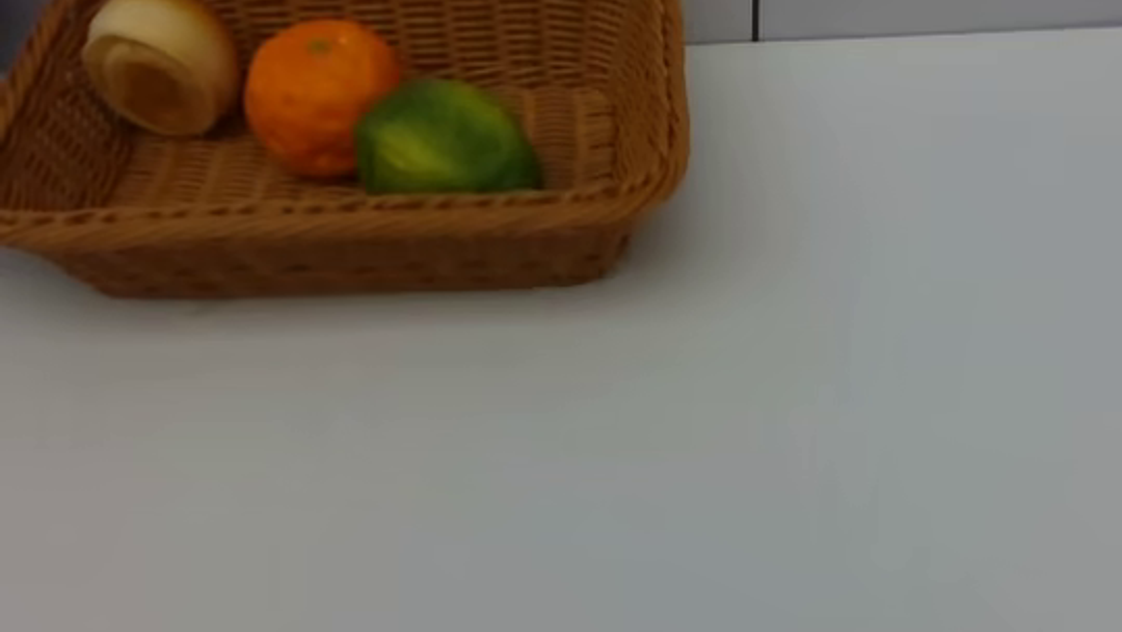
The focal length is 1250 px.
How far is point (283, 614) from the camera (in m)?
0.439
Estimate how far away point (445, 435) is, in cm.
49.2
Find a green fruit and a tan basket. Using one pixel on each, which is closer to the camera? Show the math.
Green fruit: pixel (441, 134), depth: about 50.6 cm
Tan basket: pixel (574, 36), depth: about 62.1 cm
Comparison: 50.6 < 62.1
Closer to the camera: green fruit
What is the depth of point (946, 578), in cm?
43.9
